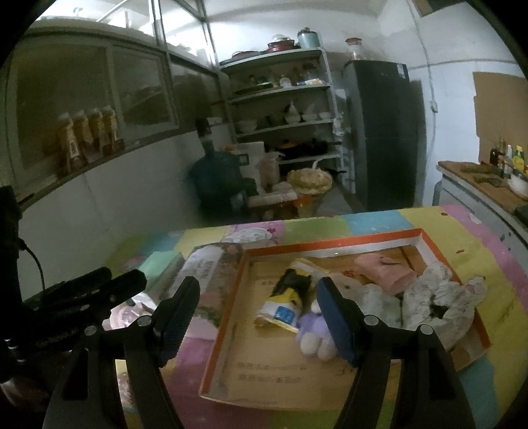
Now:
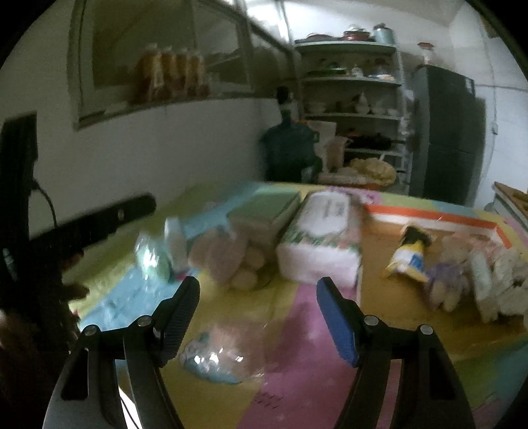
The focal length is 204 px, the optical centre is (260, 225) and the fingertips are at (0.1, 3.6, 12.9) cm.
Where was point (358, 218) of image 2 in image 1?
[225, 276]
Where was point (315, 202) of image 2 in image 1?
[189, 264]
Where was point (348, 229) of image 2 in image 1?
[205, 294]
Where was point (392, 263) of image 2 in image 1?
[259, 317]
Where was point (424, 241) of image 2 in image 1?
[298, 287]
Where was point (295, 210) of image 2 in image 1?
[174, 274]
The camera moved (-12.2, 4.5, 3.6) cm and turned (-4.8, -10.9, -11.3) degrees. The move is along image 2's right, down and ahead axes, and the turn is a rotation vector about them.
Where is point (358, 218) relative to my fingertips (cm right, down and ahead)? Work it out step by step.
In image 1: (225, 276)
Lens distortion: too large to triangulate
Estimated depth ≈ 21.9 cm
Right of the camera ≈ 11.5 cm
Down from the camera ≈ -0.8 cm
Offset = (right, down, depth) − fingertips = (11.5, -0.8, 21.9) − (0.1, 3.6, 12.9) = (11.4, -4.4, 9.0) cm
Would closing now pinch that exact spot? no
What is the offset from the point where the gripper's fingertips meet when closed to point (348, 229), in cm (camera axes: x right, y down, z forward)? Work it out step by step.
In image 1: (205, 294)
Lens distortion: too large to triangulate
Estimated depth ≈ 19.6 cm
Right of the camera ≈ 9.2 cm
Down from the camera ≈ 0.5 cm
Offset = (right, down, depth) − fingertips = (9.2, 0.5, 19.6) − (0.1, 3.6, 12.9) = (9.1, -3.1, 6.7) cm
Would closing now pinch that exact spot? no
